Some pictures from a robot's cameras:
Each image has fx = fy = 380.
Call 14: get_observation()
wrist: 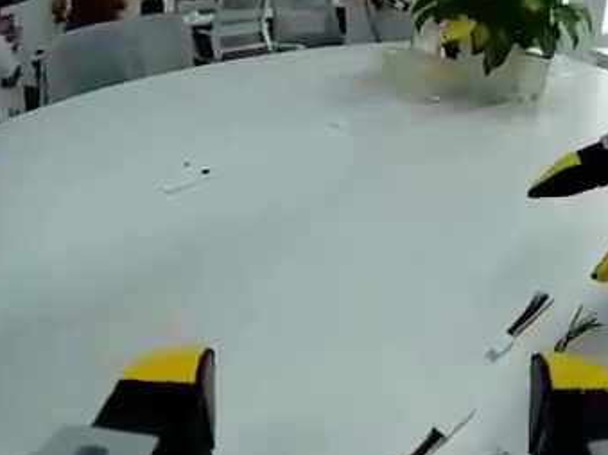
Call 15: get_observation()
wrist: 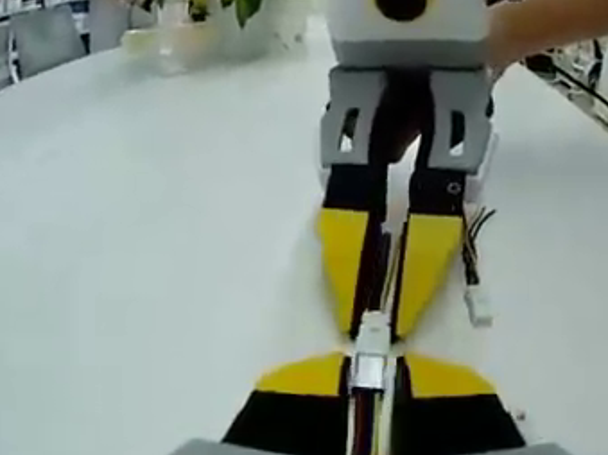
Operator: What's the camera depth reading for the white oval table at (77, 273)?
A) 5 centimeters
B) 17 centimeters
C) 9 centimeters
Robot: B
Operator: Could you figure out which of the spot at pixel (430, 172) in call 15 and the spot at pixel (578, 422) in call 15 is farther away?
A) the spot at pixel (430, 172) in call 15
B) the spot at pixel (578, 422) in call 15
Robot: A
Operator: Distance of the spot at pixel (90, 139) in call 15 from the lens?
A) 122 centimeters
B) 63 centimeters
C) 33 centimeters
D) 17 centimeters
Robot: C
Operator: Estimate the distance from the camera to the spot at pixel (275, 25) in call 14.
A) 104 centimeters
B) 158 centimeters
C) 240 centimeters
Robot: C
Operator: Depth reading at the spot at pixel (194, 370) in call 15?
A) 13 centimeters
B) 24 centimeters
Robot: A
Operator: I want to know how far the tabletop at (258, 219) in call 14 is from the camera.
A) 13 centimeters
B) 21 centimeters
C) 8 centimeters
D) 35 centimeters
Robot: D
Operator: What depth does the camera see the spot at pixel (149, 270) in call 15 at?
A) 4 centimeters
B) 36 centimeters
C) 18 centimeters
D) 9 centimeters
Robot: C
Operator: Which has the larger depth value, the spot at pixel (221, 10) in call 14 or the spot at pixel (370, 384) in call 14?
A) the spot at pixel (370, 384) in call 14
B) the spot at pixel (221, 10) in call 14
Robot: B
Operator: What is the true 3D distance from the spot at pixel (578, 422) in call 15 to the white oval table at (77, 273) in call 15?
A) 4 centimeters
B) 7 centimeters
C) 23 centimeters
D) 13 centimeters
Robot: C
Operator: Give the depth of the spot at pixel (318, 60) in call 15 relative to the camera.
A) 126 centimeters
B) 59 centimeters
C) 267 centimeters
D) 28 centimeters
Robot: B
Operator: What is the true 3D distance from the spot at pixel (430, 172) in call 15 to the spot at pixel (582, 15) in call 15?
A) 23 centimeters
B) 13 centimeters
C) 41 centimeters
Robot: A
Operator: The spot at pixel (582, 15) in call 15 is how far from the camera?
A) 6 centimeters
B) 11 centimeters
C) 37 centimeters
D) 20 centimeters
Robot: D
